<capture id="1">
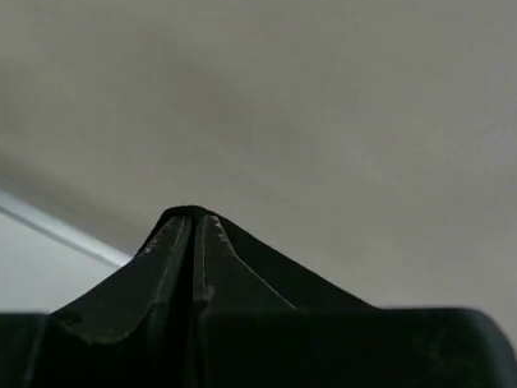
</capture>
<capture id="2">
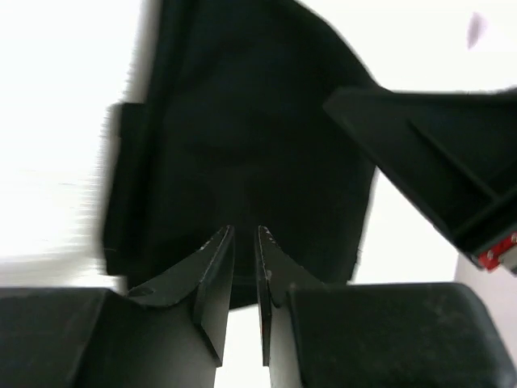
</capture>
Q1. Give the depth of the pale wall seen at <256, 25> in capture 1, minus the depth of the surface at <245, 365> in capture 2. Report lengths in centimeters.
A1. 16.4

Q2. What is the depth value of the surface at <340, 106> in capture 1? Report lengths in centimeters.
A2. 45.3

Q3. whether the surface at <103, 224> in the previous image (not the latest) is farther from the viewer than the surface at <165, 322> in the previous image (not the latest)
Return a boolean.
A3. True

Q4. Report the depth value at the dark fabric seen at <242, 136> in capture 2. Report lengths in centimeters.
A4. 17.7

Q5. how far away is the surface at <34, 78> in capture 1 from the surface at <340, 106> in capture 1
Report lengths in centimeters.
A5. 28.3

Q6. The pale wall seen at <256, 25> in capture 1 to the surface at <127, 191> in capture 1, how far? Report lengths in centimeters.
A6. 25.1

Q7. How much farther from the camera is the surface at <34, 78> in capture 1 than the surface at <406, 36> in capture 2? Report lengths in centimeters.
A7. 9.7

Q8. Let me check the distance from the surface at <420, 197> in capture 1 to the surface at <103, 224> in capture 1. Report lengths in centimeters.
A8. 36.3

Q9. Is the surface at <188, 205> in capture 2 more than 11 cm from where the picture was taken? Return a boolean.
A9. True

